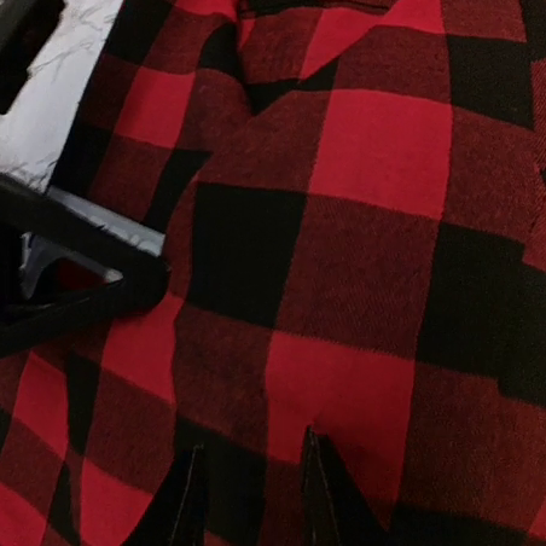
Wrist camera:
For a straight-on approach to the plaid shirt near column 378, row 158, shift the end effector 4.0 centimetres to the right and 6.1 centimetres up.
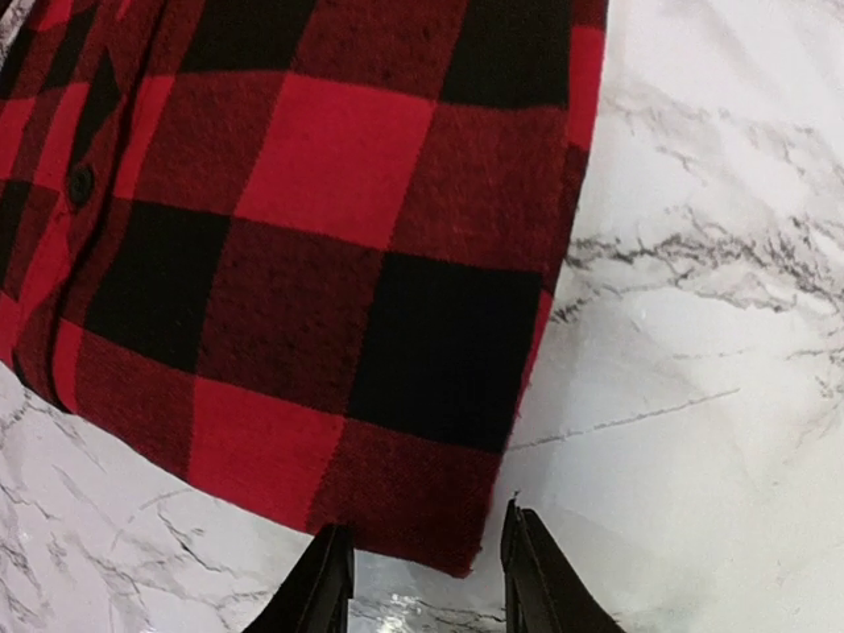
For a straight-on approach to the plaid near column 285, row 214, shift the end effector 3.1 centimetres to the left and 6.3 centimetres up.
